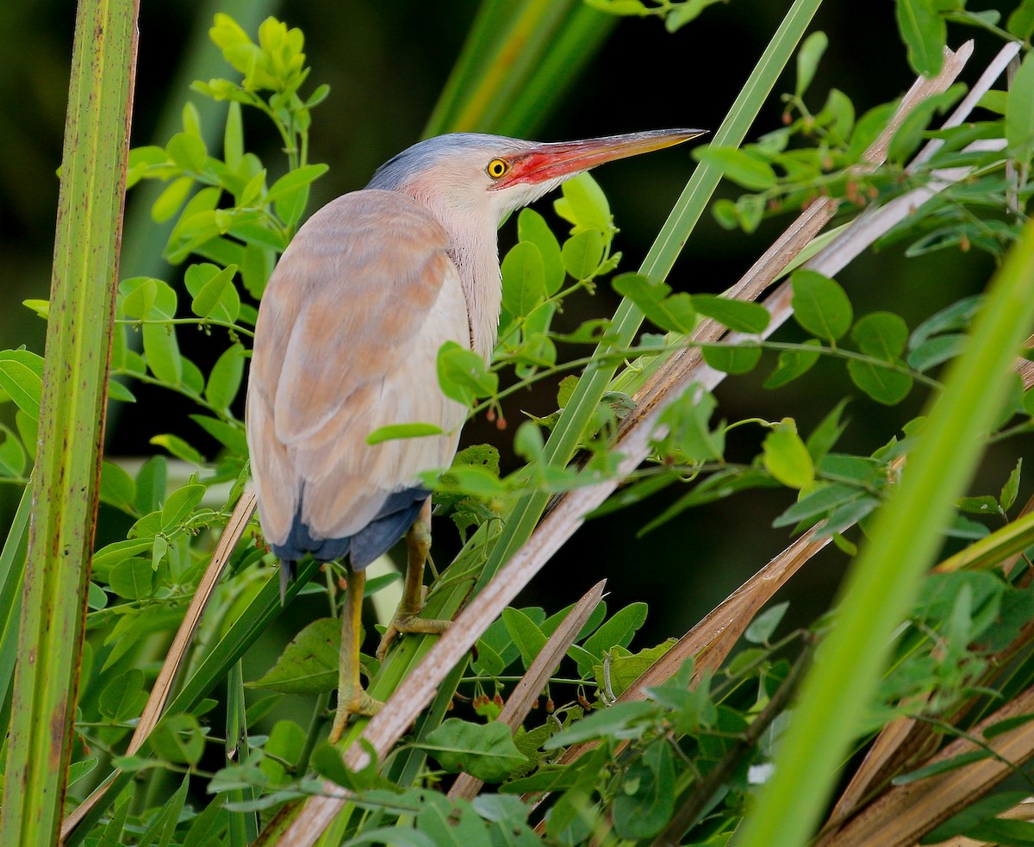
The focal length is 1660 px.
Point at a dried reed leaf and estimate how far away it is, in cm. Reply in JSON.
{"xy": [536, 678], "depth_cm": 58.9}
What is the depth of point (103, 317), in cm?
57.2
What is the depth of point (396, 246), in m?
0.714
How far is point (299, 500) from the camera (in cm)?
61.2
